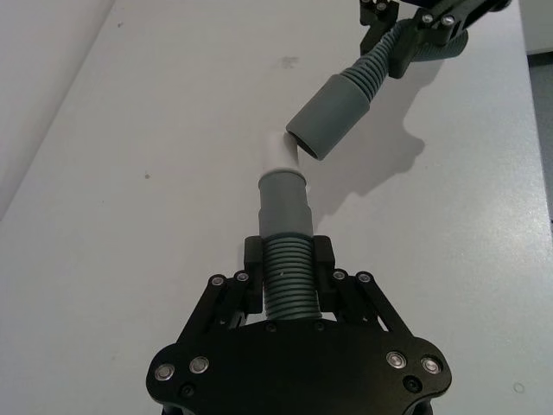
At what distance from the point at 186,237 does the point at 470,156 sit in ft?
0.748

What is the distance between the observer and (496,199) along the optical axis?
0.241 meters

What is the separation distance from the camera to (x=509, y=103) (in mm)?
275

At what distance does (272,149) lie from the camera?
170 mm

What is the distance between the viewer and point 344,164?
0.913 ft

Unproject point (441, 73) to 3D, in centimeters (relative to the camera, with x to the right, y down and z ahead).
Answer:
(15.0, -12.2, 30.4)

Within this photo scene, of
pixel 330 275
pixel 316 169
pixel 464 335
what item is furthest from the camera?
pixel 316 169

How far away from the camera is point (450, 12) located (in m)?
0.170

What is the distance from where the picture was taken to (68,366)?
0.735 feet

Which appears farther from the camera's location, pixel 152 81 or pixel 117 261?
pixel 152 81

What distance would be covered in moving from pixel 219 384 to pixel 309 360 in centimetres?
2.3

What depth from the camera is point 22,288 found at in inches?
10.20

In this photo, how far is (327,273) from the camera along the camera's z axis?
0.136 meters

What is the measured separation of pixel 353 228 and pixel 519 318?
112 mm

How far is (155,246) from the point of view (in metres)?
0.261

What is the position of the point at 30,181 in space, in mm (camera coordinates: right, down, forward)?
(-233, -25, 320)

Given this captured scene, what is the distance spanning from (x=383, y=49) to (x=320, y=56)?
0.614ft

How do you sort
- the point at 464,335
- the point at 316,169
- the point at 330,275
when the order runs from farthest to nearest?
the point at 316,169 > the point at 464,335 > the point at 330,275

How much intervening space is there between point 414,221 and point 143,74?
33.1cm

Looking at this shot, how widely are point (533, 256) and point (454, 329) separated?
0.242 feet

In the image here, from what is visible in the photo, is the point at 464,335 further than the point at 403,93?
No

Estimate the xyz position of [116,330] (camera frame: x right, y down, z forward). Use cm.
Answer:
(-10.9, 8.3, 23.1)

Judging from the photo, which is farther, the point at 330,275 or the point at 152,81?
the point at 152,81
